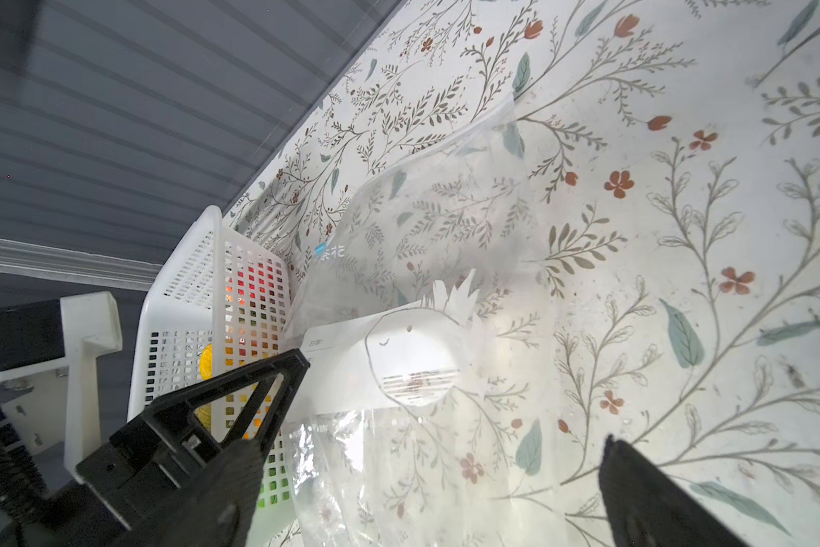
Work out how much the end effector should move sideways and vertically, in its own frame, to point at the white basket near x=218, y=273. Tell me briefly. It's 8.3 in left and 3.3 in down.
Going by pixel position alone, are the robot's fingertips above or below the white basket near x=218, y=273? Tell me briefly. In the camera image, the robot's fingertips are below the white basket near x=218, y=273.
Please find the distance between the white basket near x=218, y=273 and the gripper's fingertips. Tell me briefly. Approximately 13.3 in.
